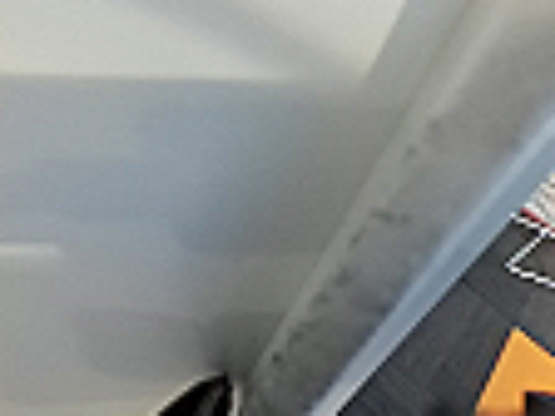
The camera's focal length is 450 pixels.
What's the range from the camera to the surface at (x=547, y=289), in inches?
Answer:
Depth: 76.5in.
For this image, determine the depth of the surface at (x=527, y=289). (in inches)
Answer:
Around 74.6in.
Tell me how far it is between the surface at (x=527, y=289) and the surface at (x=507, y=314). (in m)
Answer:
Looks like 0.254m.
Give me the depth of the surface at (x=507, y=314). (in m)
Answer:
It's about 1.727m away.
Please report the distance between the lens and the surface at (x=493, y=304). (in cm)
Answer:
174.9cm from the camera.
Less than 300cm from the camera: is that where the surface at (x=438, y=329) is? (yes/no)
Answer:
yes
